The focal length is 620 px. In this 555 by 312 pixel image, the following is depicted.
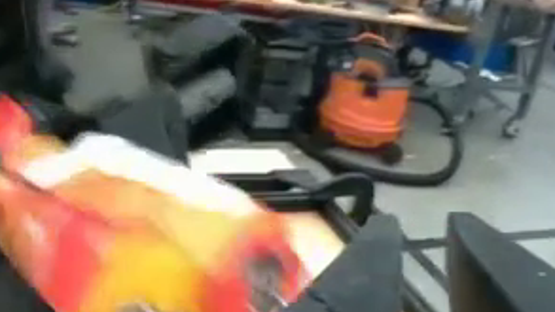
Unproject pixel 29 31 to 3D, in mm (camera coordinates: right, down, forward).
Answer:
(-72, -37, 190)

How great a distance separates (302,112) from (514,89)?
1591 millimetres

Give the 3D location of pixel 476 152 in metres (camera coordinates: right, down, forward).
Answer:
(1.208, -0.022, 3.573)

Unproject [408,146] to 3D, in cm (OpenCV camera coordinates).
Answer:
(75.5, -5.5, 343.5)

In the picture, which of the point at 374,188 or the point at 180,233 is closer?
the point at 180,233

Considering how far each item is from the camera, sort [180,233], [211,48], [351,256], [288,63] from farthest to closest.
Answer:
[288,63] > [211,48] > [180,233] > [351,256]

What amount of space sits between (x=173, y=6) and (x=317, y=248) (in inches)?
149.75

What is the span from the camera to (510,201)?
3035 mm

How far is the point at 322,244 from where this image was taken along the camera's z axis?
2.397 ft

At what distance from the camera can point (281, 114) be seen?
10.799ft

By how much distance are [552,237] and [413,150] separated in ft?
3.052

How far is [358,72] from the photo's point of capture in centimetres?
309.7

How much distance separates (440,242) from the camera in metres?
2.511

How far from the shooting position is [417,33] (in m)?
3.919

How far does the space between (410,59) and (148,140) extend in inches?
166.60

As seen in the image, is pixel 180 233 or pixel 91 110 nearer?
pixel 180 233

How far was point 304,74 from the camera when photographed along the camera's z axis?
326.0cm

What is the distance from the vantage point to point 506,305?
7.0cm

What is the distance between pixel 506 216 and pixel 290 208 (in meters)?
2.359

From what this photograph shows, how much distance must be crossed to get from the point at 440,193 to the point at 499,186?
46.1cm

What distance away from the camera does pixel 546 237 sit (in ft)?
8.969

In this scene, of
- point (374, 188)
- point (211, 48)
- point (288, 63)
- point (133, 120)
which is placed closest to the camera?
point (133, 120)
